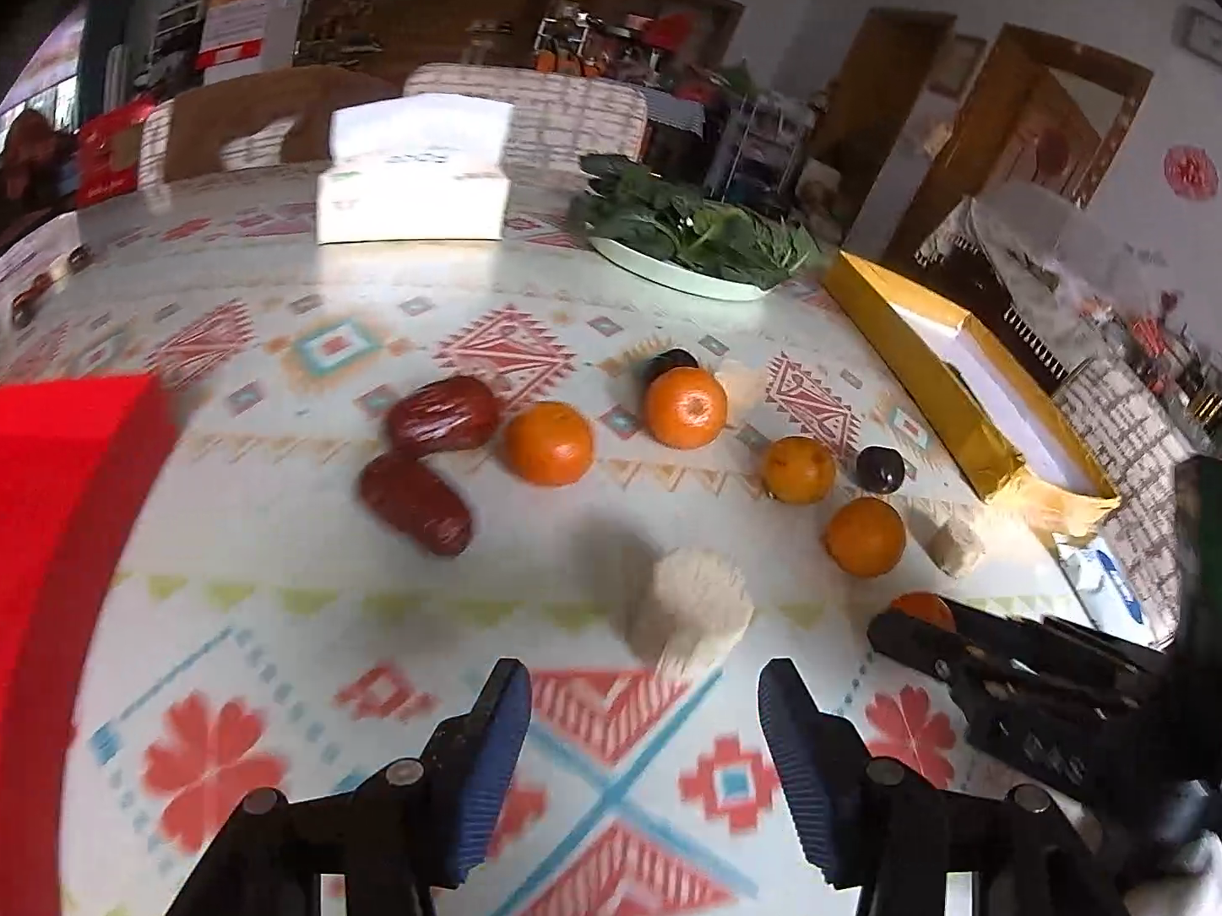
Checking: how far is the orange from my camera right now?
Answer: 7.4 in
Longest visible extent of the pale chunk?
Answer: 1.7 in
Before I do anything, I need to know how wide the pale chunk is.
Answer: 1.2 in
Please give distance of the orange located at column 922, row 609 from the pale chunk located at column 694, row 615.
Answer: 4.1 in
